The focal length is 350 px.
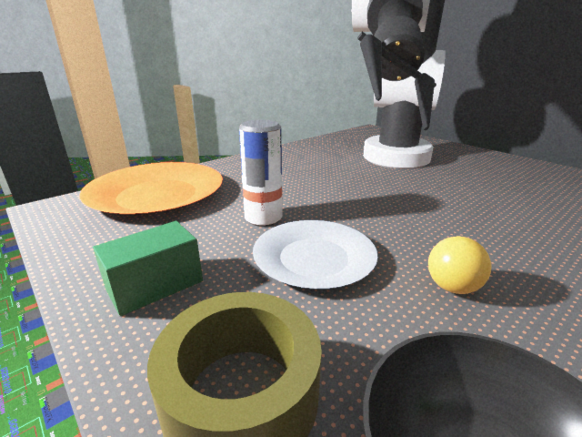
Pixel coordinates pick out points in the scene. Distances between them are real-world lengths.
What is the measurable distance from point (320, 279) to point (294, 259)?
5.5 cm

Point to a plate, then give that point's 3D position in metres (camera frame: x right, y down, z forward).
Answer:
(151, 188), at (-0.235, -0.051, 0.587)

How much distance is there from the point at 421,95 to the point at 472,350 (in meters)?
0.31

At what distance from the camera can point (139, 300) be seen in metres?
0.33

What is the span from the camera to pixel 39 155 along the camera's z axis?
184.8cm

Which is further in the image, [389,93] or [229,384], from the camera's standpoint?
[389,93]

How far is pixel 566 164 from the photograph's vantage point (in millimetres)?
746

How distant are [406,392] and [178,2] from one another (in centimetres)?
279.8

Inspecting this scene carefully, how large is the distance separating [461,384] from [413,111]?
1.756 ft

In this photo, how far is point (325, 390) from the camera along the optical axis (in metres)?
0.26

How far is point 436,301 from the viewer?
343 mm

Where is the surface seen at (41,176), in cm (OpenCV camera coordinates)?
(-134.8, -22.8, 188.6)

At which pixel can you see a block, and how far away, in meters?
[148,266], 0.323 meters

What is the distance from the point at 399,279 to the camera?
1.226 feet

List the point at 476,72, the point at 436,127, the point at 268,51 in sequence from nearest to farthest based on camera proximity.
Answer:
the point at 476,72
the point at 436,127
the point at 268,51

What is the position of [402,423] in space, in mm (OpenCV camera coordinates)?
(71, 131, 224)

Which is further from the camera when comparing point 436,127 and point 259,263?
point 436,127

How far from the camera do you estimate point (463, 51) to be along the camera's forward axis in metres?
0.83

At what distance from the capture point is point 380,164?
697 mm
